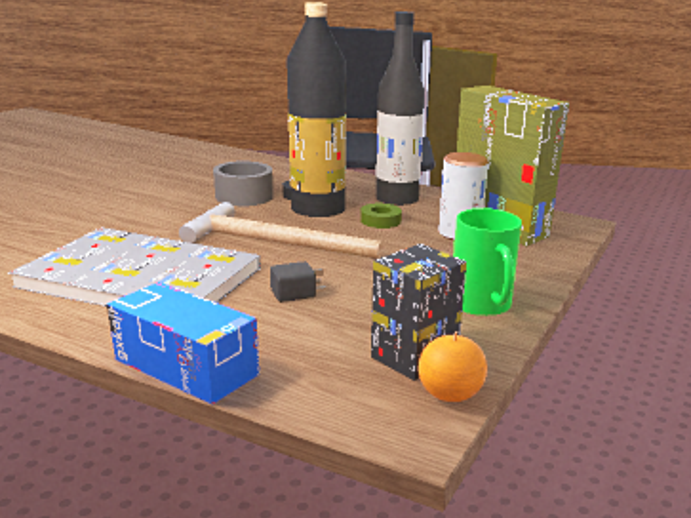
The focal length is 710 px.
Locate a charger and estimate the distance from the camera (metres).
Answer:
(296, 280), 0.861 metres

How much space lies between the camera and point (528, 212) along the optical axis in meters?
1.029

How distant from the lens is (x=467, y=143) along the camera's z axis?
3.557 feet

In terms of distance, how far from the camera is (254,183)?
3.862 feet

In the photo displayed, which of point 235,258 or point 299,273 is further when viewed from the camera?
point 235,258

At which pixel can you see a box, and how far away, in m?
(516, 151), 1.018 m

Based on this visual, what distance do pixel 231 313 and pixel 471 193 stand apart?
46.0 centimetres

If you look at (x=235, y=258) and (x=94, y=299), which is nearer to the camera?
(x=94, y=299)

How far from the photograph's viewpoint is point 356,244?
99.1cm

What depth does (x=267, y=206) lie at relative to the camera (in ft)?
3.899

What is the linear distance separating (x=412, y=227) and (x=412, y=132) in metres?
0.165

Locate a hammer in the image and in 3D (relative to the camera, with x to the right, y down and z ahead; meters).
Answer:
(275,233), at (-0.098, -0.036, 1.032)

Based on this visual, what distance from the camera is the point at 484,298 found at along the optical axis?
833 mm

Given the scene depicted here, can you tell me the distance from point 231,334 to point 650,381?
1734 millimetres

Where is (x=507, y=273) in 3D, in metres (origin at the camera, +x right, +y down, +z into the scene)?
(0.183, 0.015, 0.784)

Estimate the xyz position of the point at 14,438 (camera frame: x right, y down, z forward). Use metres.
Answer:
(-0.808, 0.445, 1.829)

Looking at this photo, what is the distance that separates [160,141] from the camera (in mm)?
1540

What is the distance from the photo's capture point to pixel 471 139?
107.7 centimetres

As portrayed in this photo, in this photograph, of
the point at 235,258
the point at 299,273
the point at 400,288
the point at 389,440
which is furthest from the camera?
the point at 235,258

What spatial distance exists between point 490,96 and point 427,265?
43.3 cm
